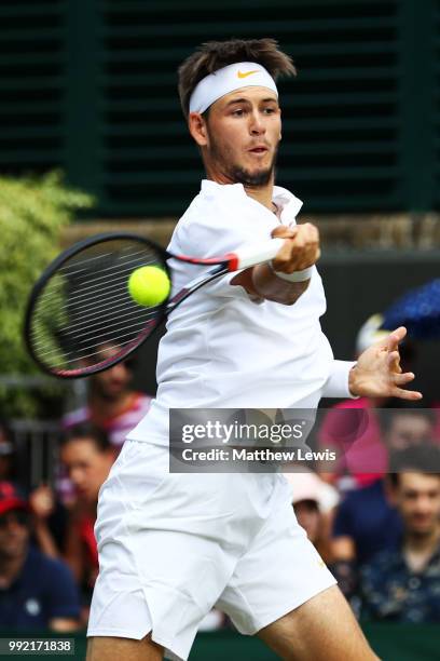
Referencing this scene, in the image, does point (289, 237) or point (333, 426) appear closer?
point (289, 237)

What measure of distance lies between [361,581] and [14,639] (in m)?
2.12

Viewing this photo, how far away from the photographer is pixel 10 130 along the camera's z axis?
1758 cm

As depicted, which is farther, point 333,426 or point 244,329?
point 333,426

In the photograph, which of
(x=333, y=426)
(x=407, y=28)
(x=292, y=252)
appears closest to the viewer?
(x=292, y=252)

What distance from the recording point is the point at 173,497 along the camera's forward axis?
749 cm

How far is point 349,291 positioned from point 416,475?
275cm

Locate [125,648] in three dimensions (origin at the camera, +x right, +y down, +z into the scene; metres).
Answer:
(-0.24, 0.81, 7.27)

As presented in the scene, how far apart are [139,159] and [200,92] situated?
363 inches

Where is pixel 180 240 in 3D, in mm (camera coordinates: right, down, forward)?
(-105, -240, 7609)

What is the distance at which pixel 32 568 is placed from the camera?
40.1 feet

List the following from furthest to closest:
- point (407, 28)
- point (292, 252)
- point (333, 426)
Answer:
point (407, 28) > point (333, 426) > point (292, 252)

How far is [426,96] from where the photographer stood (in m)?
16.6

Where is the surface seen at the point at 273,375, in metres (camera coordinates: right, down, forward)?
(0.14, 0.12, 7.48)

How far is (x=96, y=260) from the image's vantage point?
839 cm

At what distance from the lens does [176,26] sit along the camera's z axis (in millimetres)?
17156

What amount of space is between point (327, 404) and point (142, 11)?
4.43m

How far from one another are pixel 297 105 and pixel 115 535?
9.63 meters

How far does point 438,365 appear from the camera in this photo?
14.3m

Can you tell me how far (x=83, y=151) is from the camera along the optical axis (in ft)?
56.0

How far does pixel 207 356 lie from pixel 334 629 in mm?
855

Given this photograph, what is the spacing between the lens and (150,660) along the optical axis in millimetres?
7293

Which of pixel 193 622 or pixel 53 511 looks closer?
pixel 193 622
